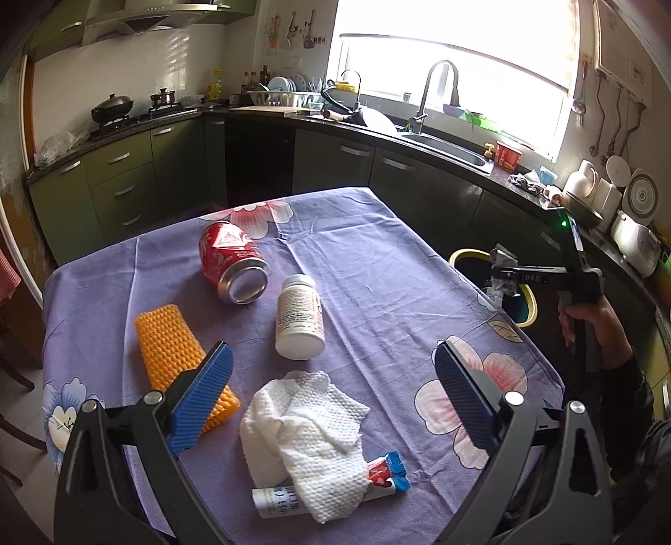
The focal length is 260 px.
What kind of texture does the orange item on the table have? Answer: It has a bumpy, woven-looking texture.
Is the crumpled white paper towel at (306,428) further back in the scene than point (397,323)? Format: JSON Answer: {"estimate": false}
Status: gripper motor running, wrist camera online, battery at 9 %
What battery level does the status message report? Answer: 9 %
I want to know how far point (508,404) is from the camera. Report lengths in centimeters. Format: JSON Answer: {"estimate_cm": 6.1}
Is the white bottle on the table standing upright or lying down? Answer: Upright
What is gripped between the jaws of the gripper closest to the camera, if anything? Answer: Nothing
